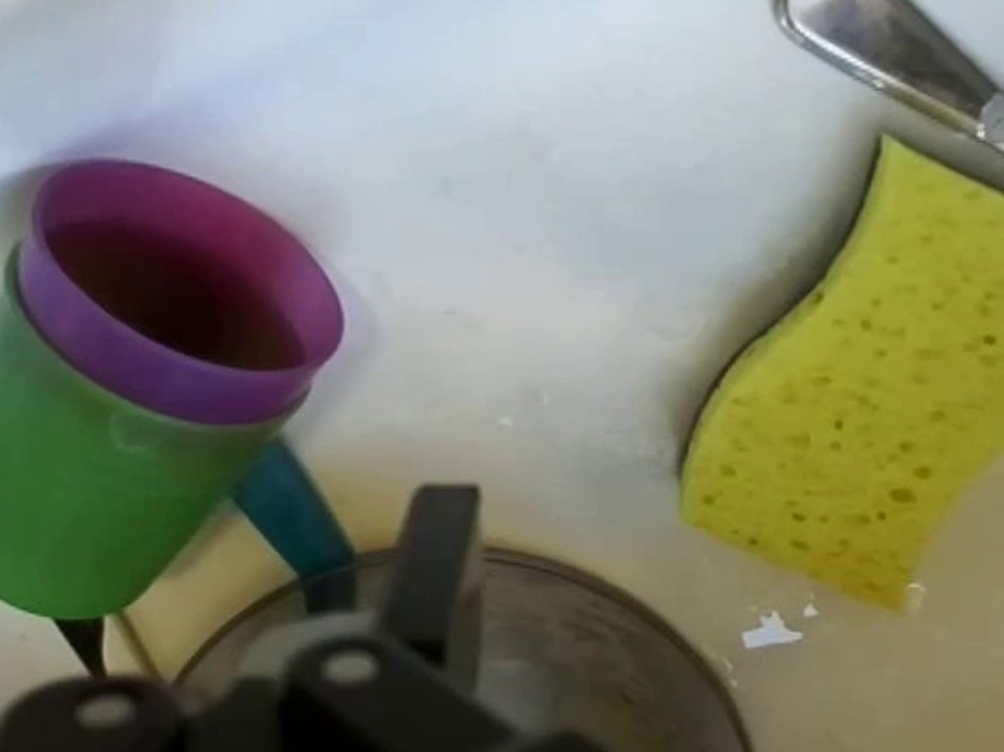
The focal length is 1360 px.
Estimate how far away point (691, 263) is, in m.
0.361
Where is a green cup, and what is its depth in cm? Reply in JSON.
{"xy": [93, 480], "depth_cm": 32.0}
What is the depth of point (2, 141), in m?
0.346
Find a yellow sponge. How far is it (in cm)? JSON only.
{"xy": [932, 350], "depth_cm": 35.1}
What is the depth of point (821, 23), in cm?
33.5
